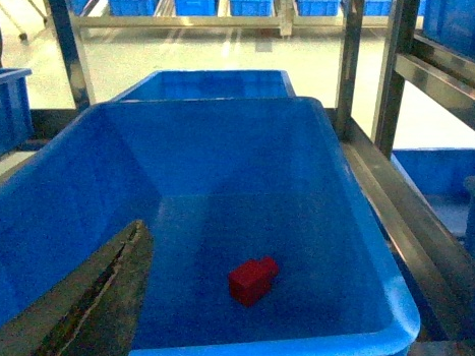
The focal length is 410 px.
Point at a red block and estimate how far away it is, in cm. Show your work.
Pixel: (254, 280)
Edges: (232, 296), (275, 261)
Size in the image = sqrt((275 - 232)**2 + (296 - 261)**2) = 55 px
Real size ~ 6.2 cm
Depth = focal length * real size / size in the image = 410 * 6.2 / 55 = 46.2 cm
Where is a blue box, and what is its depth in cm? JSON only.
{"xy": [55, 215], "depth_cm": 44.7}
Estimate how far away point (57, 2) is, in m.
0.894
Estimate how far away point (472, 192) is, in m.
0.761
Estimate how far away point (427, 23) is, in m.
1.003
